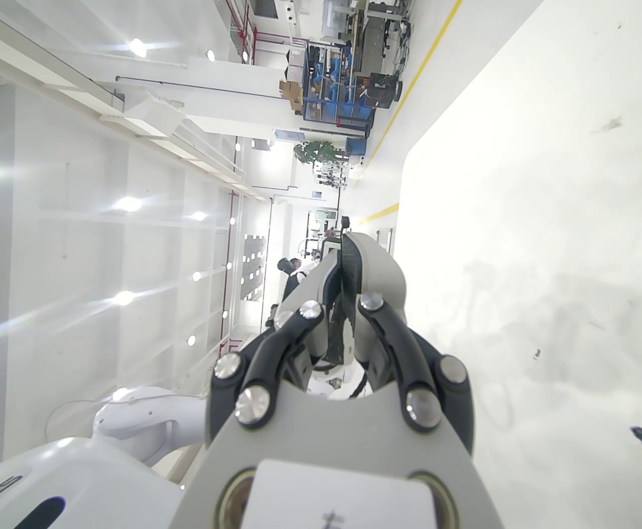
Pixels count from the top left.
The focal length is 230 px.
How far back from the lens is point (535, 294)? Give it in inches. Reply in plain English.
In this image, the depth of point (535, 294) is roughly 8.8 in.

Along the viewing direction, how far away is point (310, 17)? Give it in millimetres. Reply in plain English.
The camera sees point (310, 17) at a depth of 4845 mm.

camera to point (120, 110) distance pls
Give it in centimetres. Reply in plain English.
The camera sees point (120, 110) at a depth of 380.3 cm.

